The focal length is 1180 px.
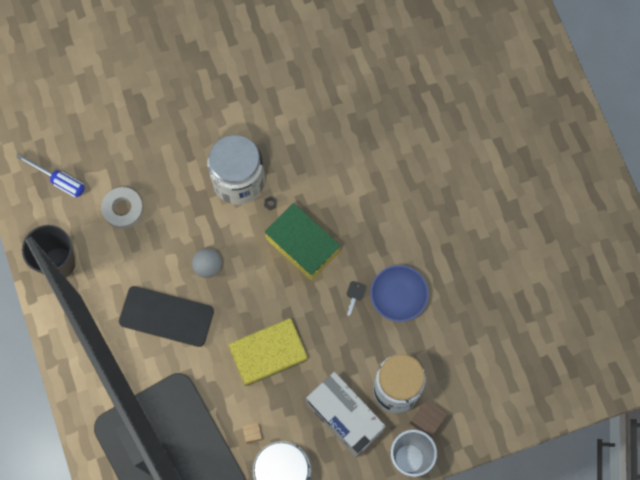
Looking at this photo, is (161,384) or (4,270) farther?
(4,270)

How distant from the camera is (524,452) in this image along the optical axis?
8.150 ft

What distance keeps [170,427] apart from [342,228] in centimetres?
42.1

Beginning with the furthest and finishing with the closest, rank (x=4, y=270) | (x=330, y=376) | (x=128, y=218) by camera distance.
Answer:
(x=4, y=270), (x=128, y=218), (x=330, y=376)

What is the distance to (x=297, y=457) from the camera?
1724 mm

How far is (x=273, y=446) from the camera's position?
5.669 feet

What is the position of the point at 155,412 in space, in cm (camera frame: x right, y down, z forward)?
(-25.6, 26.8, 183.9)

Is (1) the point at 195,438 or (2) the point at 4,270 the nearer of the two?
(1) the point at 195,438

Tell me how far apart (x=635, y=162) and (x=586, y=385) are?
3.084 ft

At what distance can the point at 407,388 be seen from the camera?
1721mm

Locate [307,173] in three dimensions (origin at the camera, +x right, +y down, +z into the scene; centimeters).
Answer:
(-2.1, -11.0, 195.7)

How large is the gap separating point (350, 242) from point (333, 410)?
0.961 feet

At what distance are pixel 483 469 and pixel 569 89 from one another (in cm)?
87.8

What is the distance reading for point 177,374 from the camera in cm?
185.5

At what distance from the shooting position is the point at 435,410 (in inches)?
71.33

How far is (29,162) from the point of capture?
1944 mm

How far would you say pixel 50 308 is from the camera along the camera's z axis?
6.214 feet
